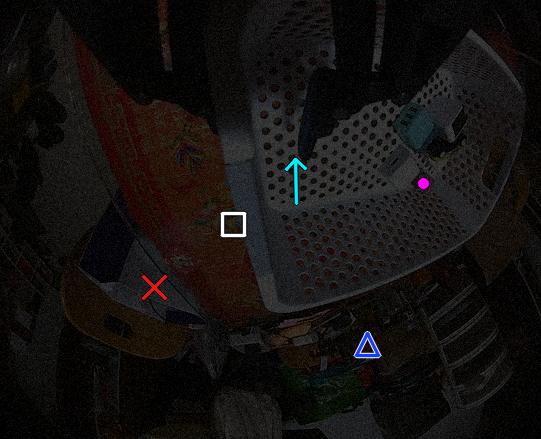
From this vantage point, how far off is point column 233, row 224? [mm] 260 mm.
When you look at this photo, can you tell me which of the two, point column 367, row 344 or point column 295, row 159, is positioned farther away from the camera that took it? Point column 367, row 344.
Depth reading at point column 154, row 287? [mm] 373 mm.
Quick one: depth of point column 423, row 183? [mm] 226 mm.
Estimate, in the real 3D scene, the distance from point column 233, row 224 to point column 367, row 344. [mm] 512 mm.
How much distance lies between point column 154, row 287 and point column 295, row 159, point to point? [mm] 393 mm.
